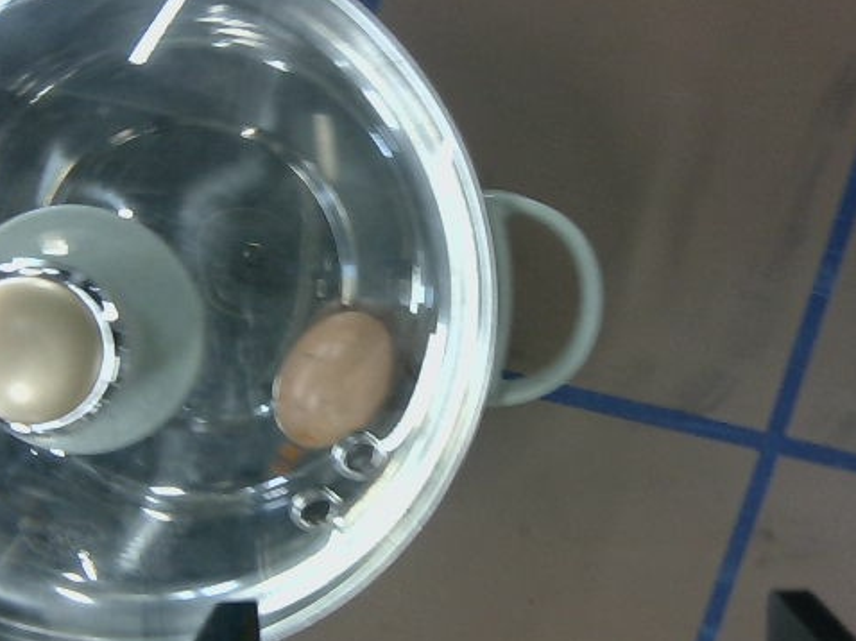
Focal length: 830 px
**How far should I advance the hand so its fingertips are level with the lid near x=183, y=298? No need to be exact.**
Close to 0.07 m.

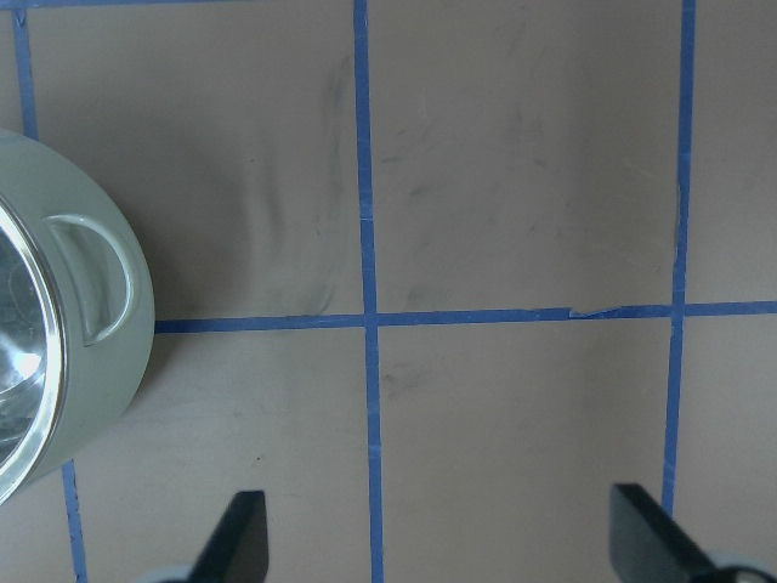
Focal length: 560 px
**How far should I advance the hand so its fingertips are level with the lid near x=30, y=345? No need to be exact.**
Close to 0.23 m.

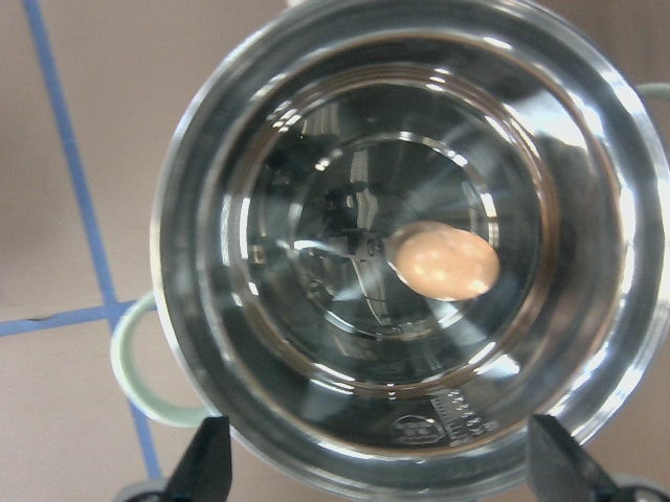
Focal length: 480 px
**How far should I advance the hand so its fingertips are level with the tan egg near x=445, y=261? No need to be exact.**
Close to 0.11 m.

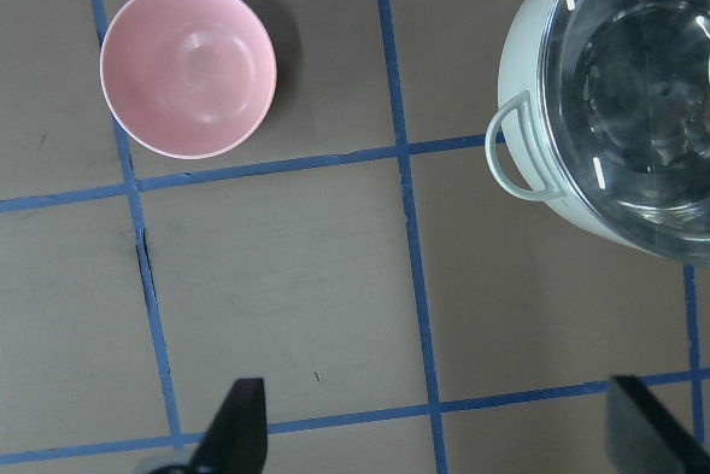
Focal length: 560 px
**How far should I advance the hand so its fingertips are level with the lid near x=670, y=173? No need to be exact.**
Close to 0.28 m.

